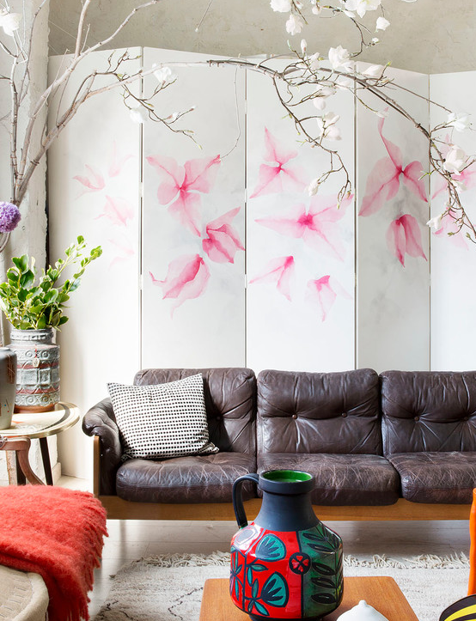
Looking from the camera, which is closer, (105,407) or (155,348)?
(105,407)

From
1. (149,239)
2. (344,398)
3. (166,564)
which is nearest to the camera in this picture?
(166,564)

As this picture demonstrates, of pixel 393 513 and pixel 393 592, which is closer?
pixel 393 592

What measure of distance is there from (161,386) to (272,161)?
1553 mm

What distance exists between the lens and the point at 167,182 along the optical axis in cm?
406

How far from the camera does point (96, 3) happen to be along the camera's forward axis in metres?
4.74

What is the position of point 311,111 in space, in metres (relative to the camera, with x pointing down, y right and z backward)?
(-1.18, 0.44, -4.14)

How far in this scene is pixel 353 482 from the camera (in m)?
2.89

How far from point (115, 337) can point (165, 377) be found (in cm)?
69

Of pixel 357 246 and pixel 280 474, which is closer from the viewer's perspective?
pixel 280 474

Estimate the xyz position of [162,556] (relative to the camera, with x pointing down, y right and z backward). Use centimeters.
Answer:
(104, -32, -298)

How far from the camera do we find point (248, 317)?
13.6ft

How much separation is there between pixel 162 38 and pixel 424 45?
1.81 metres

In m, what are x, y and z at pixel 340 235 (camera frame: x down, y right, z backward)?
(-0.45, 0.61, -4.15)

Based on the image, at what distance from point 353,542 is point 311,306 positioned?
1.47m

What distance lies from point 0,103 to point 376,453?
2.71 m

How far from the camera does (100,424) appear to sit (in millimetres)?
2997

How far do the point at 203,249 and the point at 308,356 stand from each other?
35.1 inches

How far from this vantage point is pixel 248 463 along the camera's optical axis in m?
3.11

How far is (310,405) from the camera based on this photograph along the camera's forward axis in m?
3.42

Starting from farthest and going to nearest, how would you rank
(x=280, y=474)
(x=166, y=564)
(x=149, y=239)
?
(x=149, y=239) > (x=166, y=564) > (x=280, y=474)

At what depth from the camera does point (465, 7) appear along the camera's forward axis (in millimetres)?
4787

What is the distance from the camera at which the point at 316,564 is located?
4.50 ft
